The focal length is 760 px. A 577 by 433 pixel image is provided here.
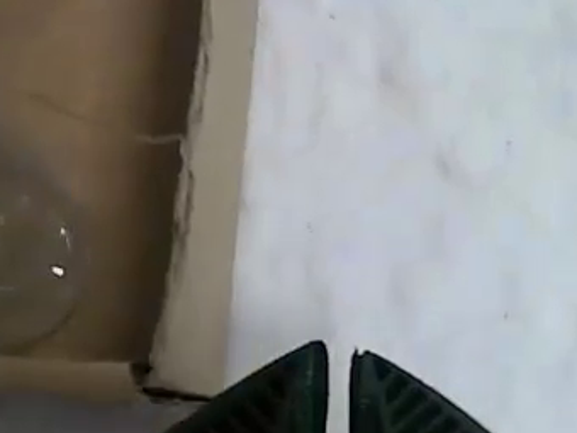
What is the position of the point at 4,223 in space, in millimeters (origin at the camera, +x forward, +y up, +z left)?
(172, -2, 60)

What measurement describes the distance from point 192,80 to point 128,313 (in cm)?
5.4

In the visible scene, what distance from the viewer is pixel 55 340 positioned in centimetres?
16.2

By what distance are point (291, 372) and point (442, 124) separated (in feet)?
0.235

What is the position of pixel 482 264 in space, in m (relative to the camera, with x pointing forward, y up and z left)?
(0.156, -0.010, -0.041)

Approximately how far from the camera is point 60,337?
162 millimetres

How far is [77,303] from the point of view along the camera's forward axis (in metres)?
0.164

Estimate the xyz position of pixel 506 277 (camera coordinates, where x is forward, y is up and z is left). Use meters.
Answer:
(0.155, -0.013, -0.045)

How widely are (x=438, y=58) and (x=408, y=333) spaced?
6.4 centimetres

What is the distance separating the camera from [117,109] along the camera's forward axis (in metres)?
0.178

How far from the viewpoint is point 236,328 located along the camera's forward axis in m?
0.158

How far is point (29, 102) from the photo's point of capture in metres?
0.182

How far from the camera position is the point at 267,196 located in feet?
0.551

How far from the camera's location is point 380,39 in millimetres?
177

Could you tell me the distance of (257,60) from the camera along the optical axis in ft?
0.586

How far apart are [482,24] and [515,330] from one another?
7.1 cm

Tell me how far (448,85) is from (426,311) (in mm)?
52

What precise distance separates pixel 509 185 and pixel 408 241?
2.5cm
